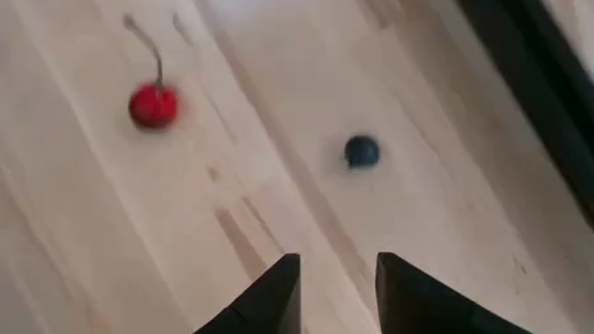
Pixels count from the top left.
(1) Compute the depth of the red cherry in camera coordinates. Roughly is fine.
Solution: It's roughly 19 cm from the lens.
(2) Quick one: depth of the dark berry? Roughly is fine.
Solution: Approximately 17 cm.
